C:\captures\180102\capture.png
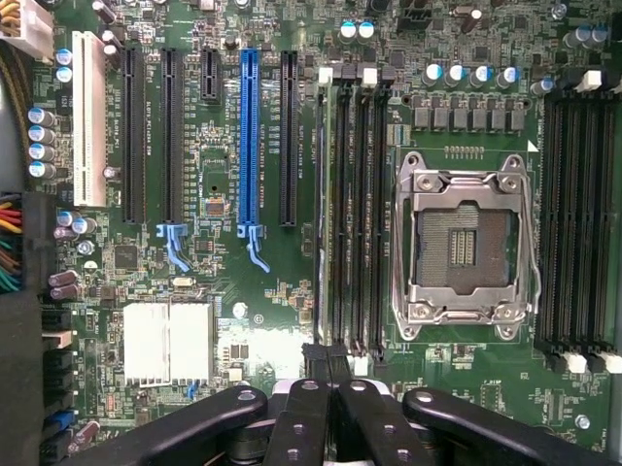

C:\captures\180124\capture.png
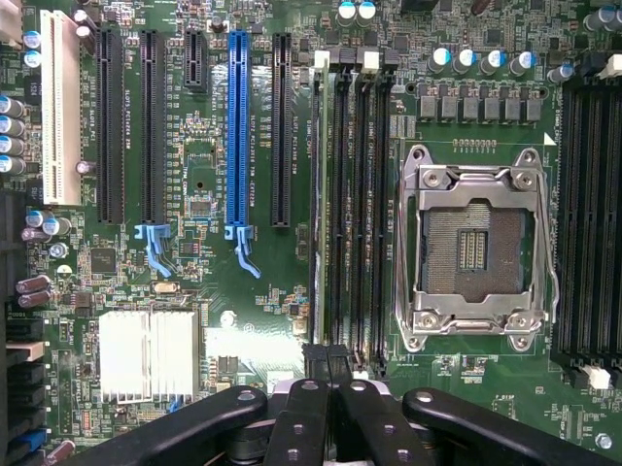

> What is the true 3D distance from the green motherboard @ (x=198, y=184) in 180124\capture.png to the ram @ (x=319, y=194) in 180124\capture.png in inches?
2.3
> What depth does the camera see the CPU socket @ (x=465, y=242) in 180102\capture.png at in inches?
8.2
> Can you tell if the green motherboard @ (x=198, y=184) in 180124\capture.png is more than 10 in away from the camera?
no
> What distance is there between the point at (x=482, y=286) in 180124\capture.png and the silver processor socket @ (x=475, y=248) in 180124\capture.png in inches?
0.8
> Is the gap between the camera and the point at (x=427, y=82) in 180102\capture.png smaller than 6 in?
no
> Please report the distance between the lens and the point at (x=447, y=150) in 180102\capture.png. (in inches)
8.2
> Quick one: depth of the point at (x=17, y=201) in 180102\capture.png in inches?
7.1
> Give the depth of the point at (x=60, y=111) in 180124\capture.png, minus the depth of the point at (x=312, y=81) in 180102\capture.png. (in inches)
-1.3
